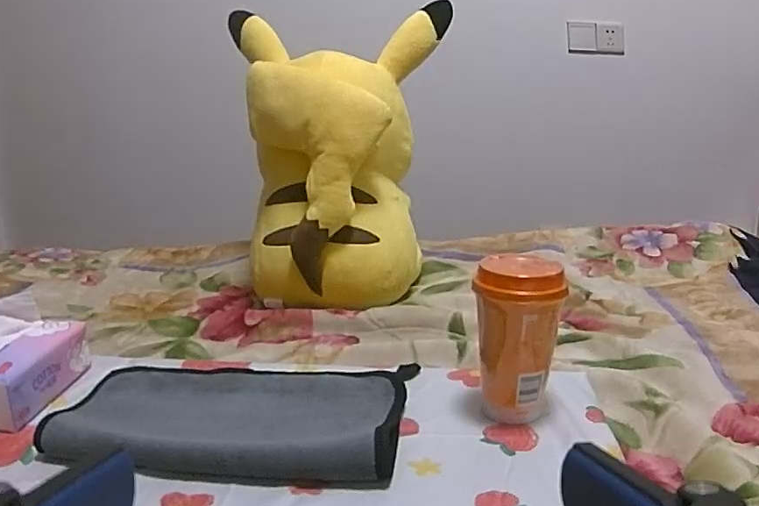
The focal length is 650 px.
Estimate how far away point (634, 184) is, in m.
1.770
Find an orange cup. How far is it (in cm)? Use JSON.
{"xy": [521, 294], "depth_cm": 49.8}
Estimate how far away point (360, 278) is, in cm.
85.4
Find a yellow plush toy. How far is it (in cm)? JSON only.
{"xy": [330, 127], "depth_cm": 79.5}
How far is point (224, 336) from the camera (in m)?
0.810
